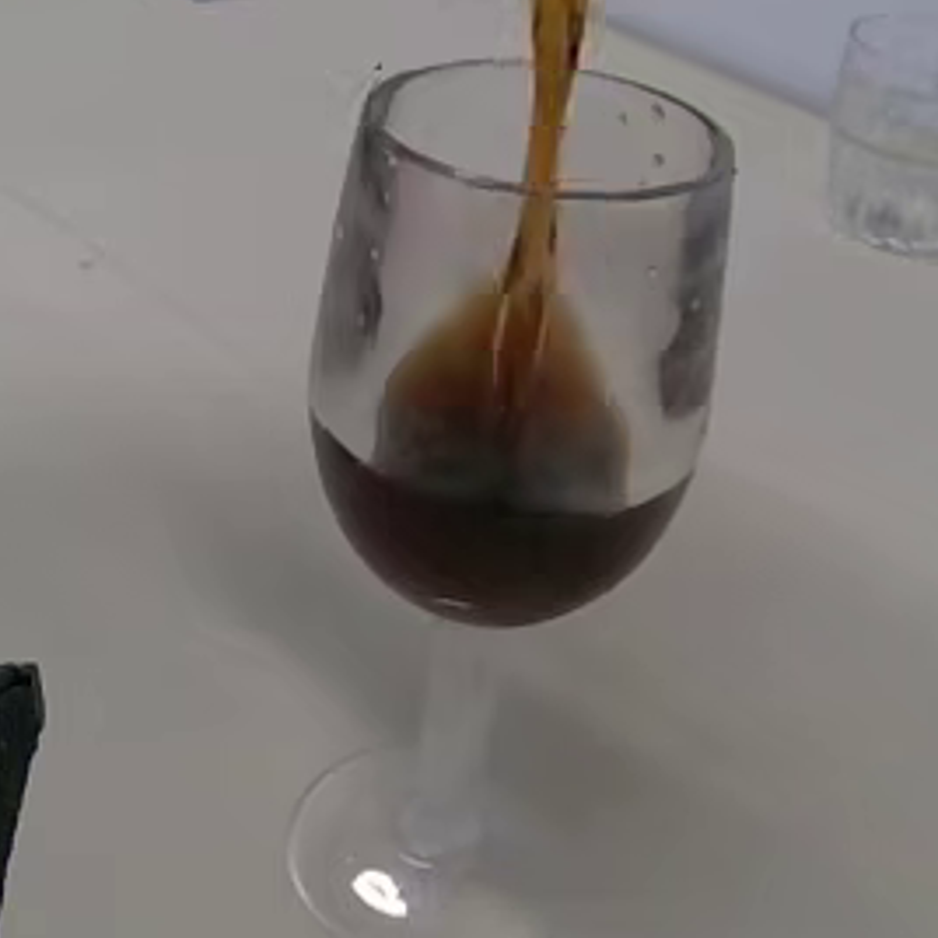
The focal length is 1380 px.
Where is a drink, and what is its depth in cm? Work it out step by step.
Pixel: (505, 530)
Endpoints: (337, 517), (646, 558)
Size in the image = sqrt((646 - 337)^2 + (558 - 517)^2) = 312 px
Physical size ≈ 5.4 cm
Depth = focal length * physical size / size in the image = 1380 * 5.4 / 312 = 23.9 cm
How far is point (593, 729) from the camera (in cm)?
36.4
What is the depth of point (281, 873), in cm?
32.1
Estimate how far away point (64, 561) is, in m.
0.398
